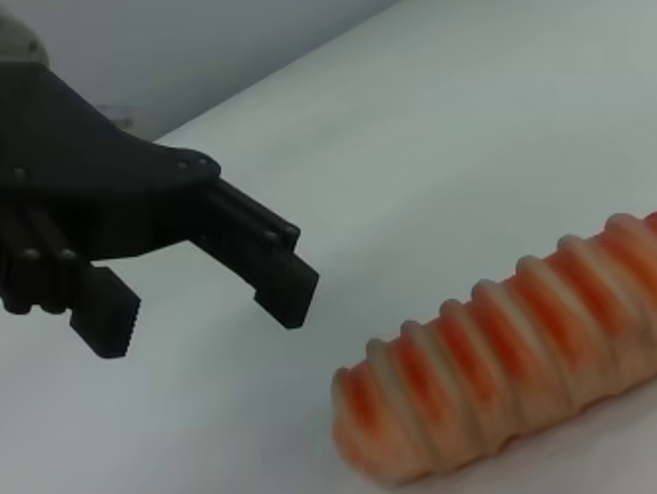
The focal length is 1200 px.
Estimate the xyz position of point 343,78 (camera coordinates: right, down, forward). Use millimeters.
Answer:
(11, -122, 868)

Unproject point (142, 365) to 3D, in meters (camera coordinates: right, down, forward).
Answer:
(-0.091, 0.058, 0.595)

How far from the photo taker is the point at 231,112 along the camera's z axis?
0.913 meters

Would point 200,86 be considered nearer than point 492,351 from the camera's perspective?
No

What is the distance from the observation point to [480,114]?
2.285 ft

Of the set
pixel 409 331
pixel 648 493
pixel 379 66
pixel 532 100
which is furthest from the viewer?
pixel 379 66

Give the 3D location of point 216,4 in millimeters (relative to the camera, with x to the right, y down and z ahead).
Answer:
(-91, -195, 961)

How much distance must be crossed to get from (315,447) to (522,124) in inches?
10.20

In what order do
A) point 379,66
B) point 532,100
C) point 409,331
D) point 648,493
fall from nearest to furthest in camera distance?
point 648,493 < point 409,331 < point 532,100 < point 379,66

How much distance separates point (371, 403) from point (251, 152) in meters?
0.419

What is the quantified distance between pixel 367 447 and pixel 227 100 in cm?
57.7

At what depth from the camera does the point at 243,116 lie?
0.890 metres

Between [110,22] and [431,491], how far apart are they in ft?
2.011

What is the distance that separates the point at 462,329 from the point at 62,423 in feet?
0.807

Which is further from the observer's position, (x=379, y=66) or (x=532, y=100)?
(x=379, y=66)

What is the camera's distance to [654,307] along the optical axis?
406 millimetres

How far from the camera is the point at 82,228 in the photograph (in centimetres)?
37.5

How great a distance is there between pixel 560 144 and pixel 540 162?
0.017 metres

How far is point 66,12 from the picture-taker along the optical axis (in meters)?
0.917

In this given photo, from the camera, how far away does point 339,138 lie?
75.9 centimetres

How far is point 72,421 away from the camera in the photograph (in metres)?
0.575

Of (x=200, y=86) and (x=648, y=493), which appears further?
(x=200, y=86)

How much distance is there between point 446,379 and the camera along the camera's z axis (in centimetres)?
39.9
